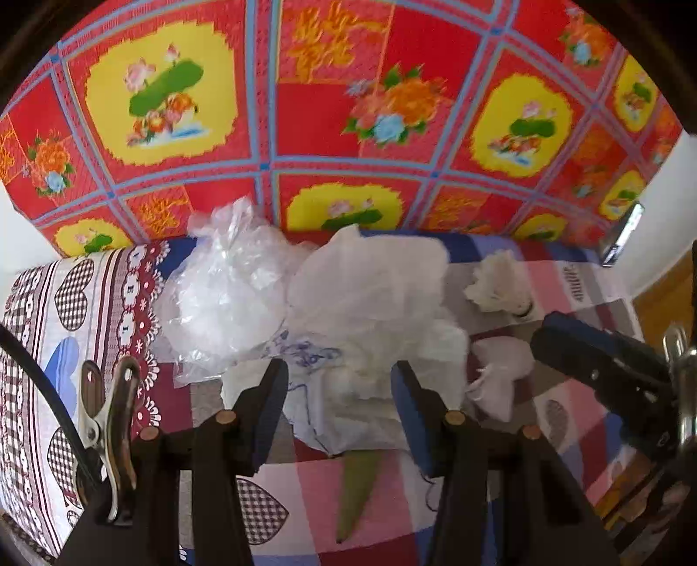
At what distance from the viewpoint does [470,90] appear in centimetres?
13.3

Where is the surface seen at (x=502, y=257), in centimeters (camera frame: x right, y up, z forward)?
(15.3, 3.8, 21.1)

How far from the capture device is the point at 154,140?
0.136 meters

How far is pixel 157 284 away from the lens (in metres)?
0.208

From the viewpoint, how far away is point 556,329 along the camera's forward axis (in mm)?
101

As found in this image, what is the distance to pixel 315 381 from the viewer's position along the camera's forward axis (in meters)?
0.131

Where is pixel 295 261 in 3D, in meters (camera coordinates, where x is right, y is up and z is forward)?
(-0.030, 0.026, 0.189)

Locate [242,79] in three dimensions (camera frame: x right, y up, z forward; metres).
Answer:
(-0.059, 0.136, 0.117)

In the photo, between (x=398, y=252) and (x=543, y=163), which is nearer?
(x=398, y=252)

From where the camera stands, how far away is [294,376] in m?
0.136

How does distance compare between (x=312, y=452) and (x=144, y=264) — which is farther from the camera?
(x=144, y=264)

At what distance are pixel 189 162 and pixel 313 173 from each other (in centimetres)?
10.2

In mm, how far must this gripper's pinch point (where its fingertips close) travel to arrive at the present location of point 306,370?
16

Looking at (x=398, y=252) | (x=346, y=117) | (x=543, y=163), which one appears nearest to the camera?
(x=398, y=252)

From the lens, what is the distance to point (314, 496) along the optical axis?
5.93 inches

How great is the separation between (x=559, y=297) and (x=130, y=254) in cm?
51.3

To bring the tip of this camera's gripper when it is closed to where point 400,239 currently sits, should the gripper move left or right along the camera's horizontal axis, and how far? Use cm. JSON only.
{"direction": "right", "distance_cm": 3.2}

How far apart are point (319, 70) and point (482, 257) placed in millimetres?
249

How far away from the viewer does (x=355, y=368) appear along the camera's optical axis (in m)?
0.129

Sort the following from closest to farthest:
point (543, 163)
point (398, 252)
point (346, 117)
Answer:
point (398, 252) < point (346, 117) < point (543, 163)

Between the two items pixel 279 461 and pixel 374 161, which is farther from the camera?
pixel 374 161

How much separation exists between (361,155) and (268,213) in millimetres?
101

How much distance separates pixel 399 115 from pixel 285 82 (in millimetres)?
84

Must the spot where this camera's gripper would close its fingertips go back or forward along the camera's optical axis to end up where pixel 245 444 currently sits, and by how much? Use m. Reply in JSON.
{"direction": "back", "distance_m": 0.063}

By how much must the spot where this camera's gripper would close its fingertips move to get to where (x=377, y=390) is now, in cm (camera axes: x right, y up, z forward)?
(2.1, -1.4, 0.3)

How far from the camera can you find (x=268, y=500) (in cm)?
14.5

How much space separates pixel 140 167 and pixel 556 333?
299 millimetres
